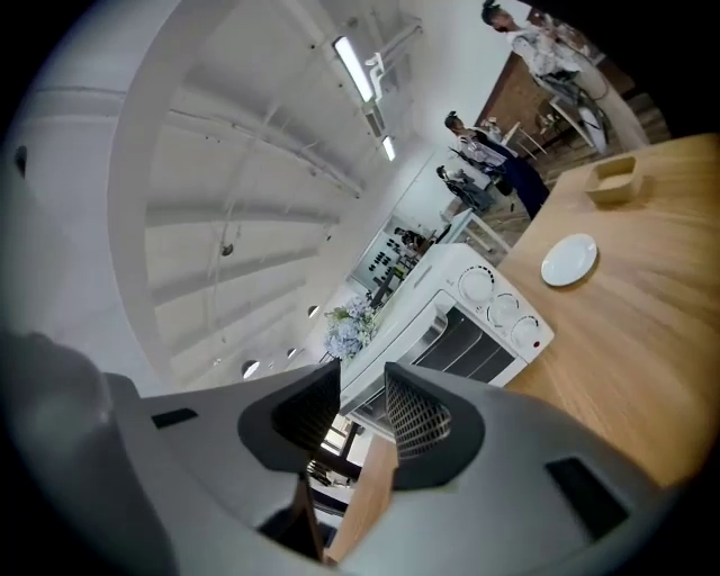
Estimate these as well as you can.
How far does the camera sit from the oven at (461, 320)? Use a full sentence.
The depth of the oven at (461, 320) is 0.23 m.
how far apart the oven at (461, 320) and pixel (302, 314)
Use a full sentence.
The oven at (461, 320) and pixel (302, 314) sit about 7.78 m from each other.
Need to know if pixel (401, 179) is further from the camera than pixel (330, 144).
yep
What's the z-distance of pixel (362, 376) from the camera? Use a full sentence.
The camera is separated from pixel (362, 376) by 0.29 m.
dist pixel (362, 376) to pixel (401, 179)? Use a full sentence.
The straight-line distance between pixel (362, 376) and pixel (401, 179) is 6.16 m.
